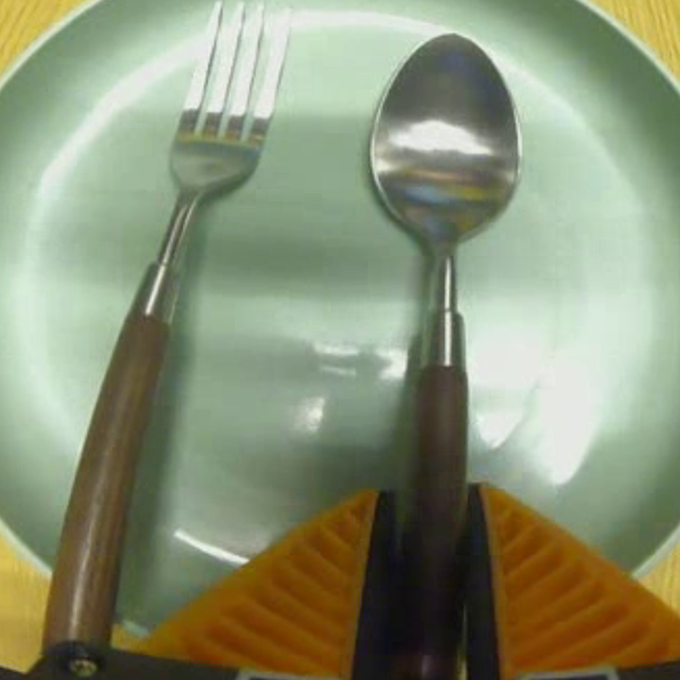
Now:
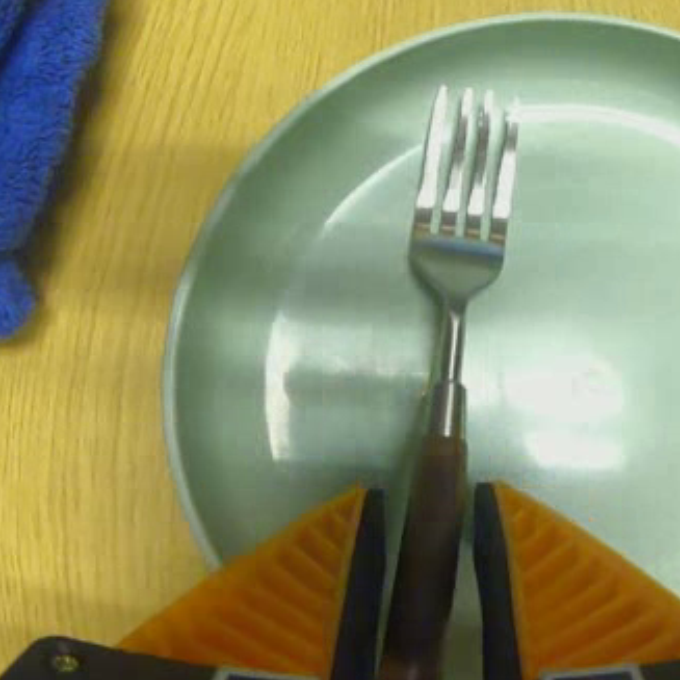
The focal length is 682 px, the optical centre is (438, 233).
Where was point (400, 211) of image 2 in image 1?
[159, 118]
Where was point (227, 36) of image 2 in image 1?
out of view
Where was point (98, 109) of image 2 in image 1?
out of view
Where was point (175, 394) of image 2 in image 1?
out of view
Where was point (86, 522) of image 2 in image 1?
out of view
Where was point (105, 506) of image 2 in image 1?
out of view
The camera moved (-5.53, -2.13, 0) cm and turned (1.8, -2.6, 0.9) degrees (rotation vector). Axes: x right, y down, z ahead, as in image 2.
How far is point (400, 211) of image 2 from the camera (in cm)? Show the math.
Same point in image 1: (159, 118)
Lens distortion: too large to triangulate
Estimated depth ≈ 16.7 cm
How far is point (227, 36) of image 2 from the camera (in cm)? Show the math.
Same point in image 1: out of view, so can't triangulate
Estimated depth ≈ 19.3 cm
